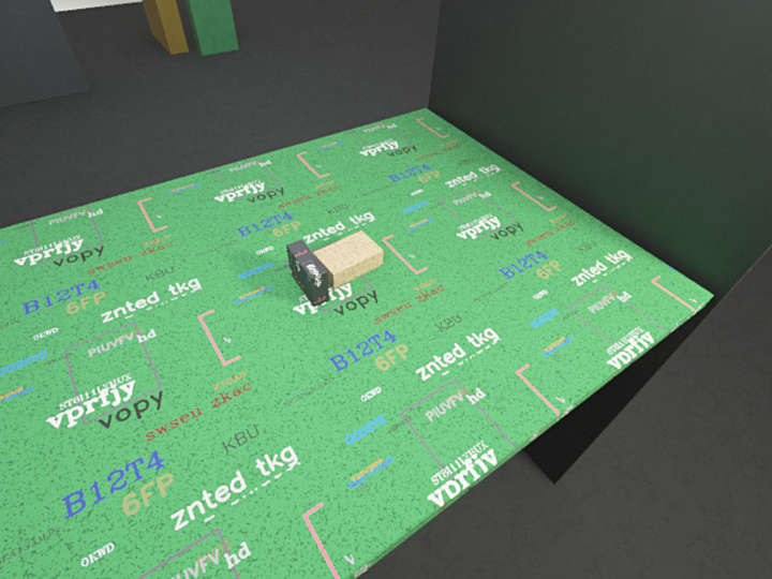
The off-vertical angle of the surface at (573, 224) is 90°.
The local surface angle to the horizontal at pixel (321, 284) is 90°.
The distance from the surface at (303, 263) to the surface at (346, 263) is 6.9 cm.
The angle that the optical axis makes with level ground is 47°.
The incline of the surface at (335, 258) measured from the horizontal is 0°.
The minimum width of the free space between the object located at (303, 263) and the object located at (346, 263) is 1.2 cm.
